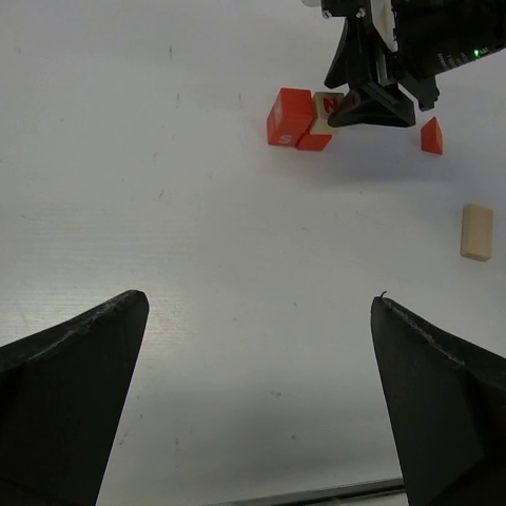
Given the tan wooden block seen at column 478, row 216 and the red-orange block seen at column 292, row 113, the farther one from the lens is the tan wooden block.
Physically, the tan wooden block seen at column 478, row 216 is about 6.2 centimetres in length.
